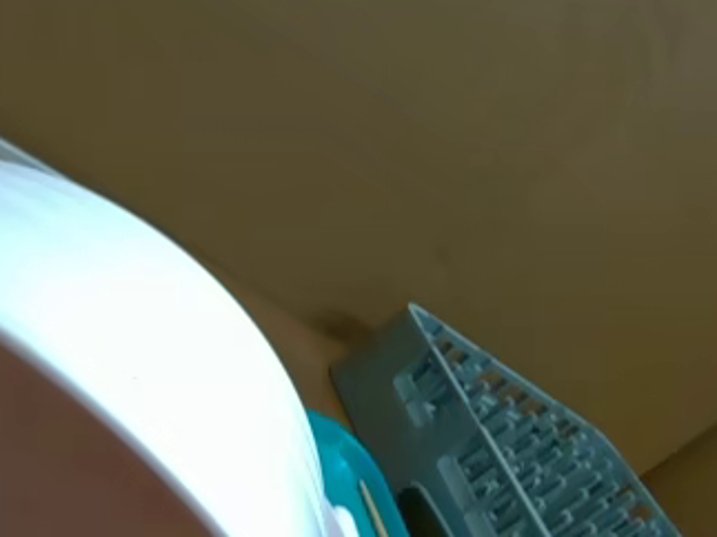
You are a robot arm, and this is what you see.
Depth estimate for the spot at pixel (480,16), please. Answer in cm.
63.3
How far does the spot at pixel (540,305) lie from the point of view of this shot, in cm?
87.9
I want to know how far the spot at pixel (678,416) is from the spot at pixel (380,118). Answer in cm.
76.0
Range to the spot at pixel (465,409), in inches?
23.5
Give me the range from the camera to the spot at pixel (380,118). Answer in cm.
66.1
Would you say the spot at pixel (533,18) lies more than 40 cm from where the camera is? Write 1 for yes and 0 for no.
1
